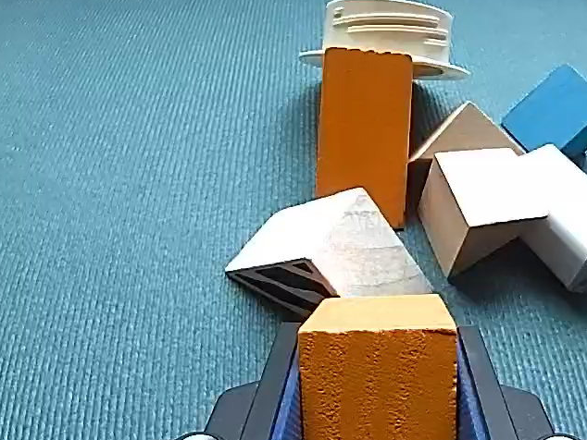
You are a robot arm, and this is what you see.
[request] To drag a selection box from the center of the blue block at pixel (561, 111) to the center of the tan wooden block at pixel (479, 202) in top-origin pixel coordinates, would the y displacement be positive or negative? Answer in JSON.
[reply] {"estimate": "positive"}
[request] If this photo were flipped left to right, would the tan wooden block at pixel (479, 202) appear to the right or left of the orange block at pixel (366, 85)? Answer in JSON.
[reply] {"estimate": "left"}
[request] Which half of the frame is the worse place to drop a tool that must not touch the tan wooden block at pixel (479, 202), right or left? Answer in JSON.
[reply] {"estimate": "right"}
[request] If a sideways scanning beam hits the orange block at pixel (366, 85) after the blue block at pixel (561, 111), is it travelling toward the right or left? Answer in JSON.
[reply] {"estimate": "left"}
